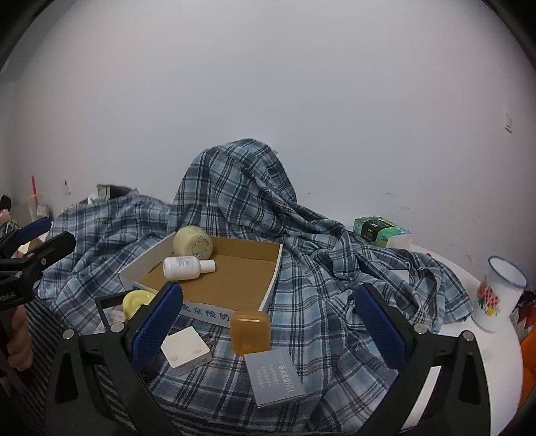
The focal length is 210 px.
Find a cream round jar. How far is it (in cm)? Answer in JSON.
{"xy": [193, 241], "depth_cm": 34.3}
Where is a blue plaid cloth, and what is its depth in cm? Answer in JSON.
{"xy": [318, 255], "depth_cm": 37.8}
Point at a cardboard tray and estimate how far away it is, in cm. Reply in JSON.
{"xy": [208, 313], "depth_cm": 23.4}
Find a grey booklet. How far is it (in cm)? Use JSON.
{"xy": [274, 375], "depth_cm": 15.9}
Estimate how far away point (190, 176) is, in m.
0.413
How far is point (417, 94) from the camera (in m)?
0.398
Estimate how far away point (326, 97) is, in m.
0.457
